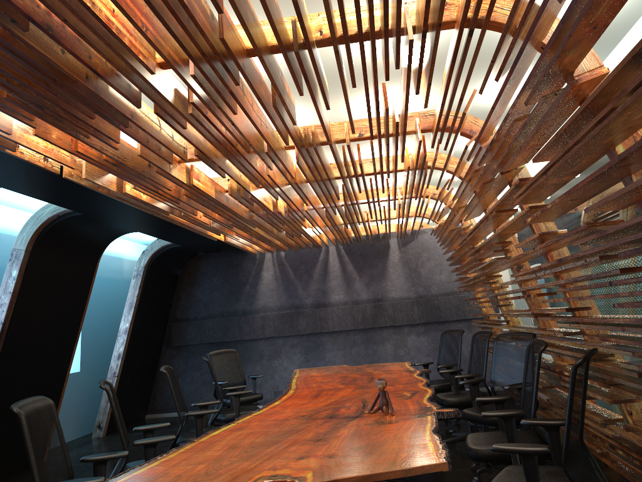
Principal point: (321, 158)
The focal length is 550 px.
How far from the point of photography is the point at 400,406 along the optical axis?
4301 mm

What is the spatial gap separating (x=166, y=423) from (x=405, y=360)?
6.69 metres

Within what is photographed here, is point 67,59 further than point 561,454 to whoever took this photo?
No

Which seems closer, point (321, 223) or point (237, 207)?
point (237, 207)

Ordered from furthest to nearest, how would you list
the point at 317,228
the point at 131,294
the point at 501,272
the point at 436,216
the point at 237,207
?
the point at 501,272
the point at 131,294
the point at 317,228
the point at 436,216
the point at 237,207

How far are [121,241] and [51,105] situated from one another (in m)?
8.89

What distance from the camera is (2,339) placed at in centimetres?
645

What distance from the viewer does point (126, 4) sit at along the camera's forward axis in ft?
8.14

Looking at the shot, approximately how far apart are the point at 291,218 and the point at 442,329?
4.56 metres

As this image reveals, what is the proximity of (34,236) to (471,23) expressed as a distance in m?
5.99

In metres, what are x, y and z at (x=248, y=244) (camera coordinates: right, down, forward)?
(-1.31, 1.55, 9.92)

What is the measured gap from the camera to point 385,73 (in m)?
3.35

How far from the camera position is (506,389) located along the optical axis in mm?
4845

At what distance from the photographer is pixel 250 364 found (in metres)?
10.7

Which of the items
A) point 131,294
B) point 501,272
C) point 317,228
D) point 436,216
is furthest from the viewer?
point 501,272

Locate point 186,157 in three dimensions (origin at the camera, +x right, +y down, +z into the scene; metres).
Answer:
(-1.15, -0.01, 4.68)

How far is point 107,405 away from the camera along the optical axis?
9.23 meters

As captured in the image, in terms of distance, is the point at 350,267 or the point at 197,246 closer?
the point at 197,246

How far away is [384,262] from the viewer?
10.9 metres

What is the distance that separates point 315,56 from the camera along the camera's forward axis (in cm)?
311

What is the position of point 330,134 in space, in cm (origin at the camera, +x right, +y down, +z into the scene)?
(8, -20, 462)

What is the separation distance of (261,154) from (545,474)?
303cm

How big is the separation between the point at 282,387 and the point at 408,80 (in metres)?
8.68
